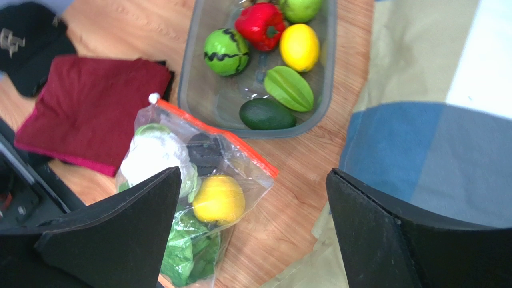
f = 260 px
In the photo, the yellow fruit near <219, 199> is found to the left of the gripper.
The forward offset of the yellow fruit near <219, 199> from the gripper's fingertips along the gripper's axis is 3.5 inches.
